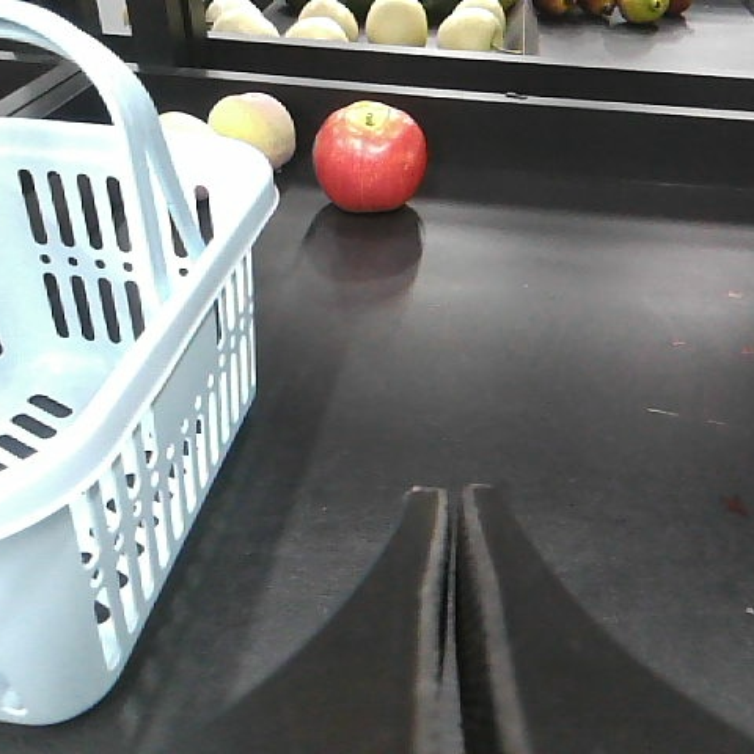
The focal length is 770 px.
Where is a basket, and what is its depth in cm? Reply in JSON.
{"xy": [126, 321], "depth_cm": 48.2}
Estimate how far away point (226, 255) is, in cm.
33.6
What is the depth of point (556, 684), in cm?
6.8
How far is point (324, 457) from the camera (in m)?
0.45
